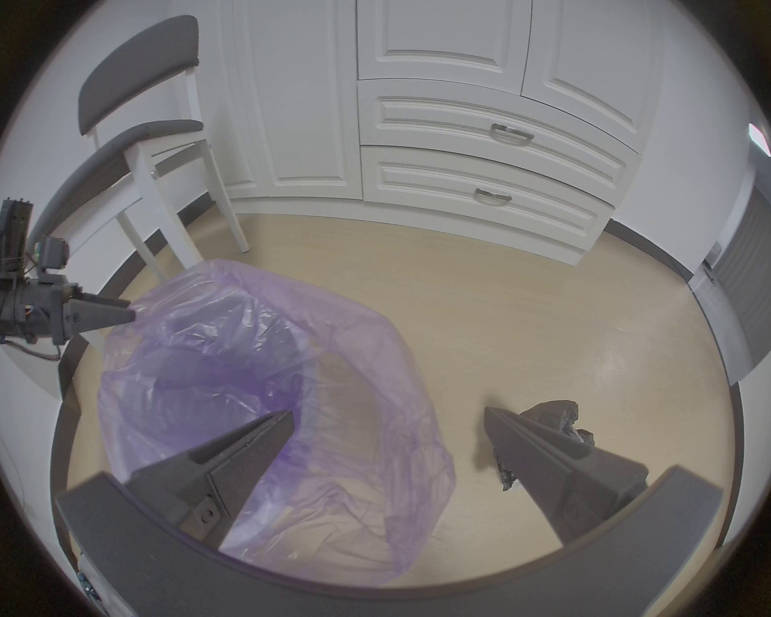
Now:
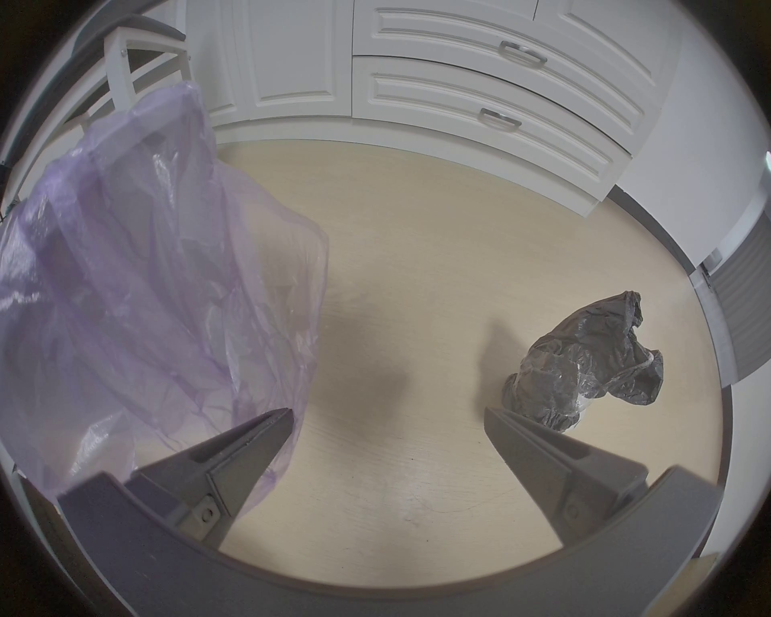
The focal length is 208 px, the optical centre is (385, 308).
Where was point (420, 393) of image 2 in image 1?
[438, 451]
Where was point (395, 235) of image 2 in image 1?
[412, 326]
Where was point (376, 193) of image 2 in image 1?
[392, 282]
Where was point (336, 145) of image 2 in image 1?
[350, 224]
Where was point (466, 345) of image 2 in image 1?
[469, 414]
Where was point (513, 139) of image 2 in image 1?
[505, 212]
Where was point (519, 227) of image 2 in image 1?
[512, 298]
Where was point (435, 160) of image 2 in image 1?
[437, 235]
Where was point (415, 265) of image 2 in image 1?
[429, 352]
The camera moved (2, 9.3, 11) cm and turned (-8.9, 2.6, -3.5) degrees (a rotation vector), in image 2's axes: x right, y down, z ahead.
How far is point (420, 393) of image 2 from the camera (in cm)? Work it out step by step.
Same point in image 1: (438, 451)
Lens distortion: too large to triangulate
Estimated depth ≈ 21.9 cm
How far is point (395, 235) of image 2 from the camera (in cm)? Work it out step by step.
Same point in image 1: (412, 326)
Lens distortion: small
With the camera's turn undone = (412, 326) rotated by (8.9, -2.6, 3.5) degrees = (402, 295)
Disparity in y = 295 − 235 = 60 px
Pixels from centre = 295 − 308 = -13 px
Depth = (focal length × move down − pixels from centre × move ahead) ÷ disparity = (208 × 9.3 − (-13) × 11) ÷ 60 = (1934.4 − (-143)) ÷ 60 = 2077.4 ÷ 60 = 34.6 cm
